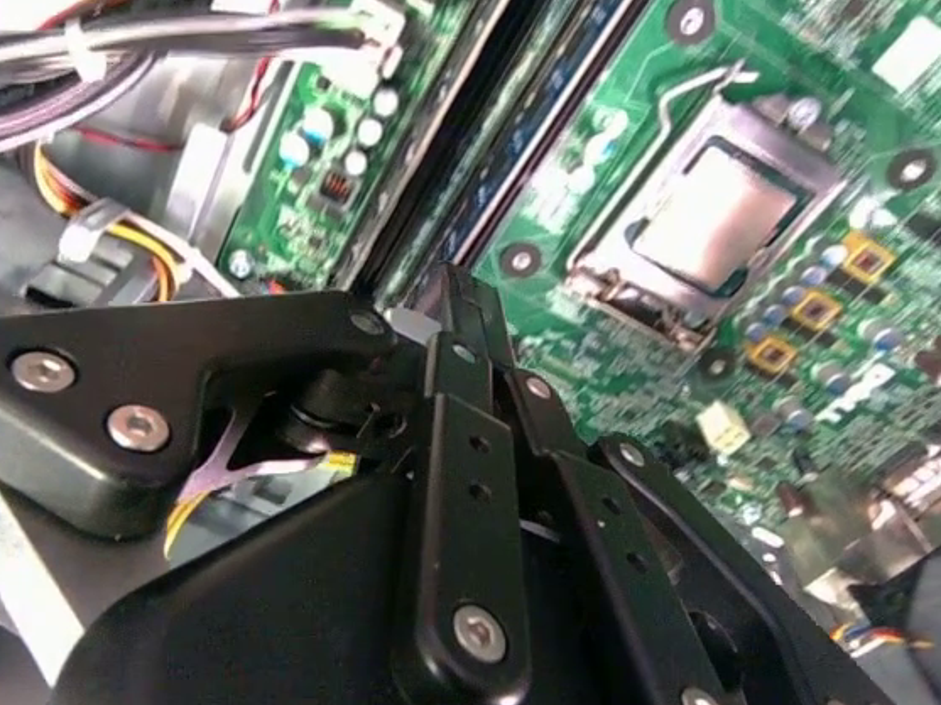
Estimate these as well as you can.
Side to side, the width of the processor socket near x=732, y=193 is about 6.6 centimetres.
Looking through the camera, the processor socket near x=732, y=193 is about 17.9 centimetres away.
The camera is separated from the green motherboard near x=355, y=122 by 17.4 centimetres.
